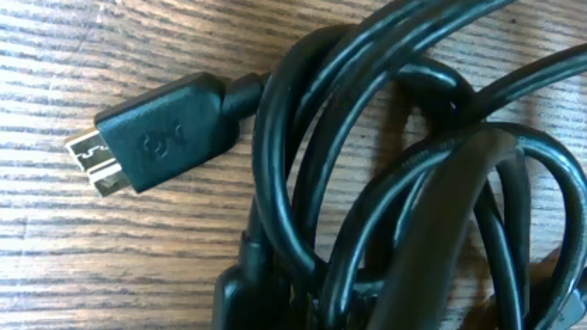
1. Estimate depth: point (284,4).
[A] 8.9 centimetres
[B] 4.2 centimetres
[A] 8.9 centimetres
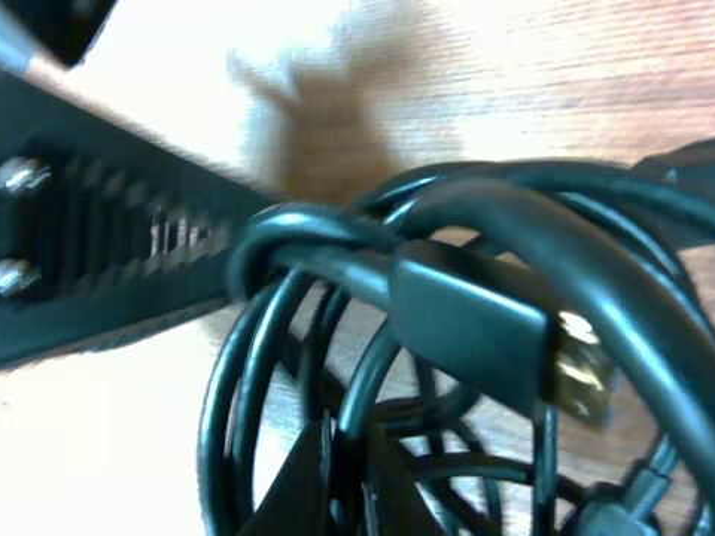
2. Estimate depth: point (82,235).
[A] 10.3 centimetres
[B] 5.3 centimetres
[A] 10.3 centimetres
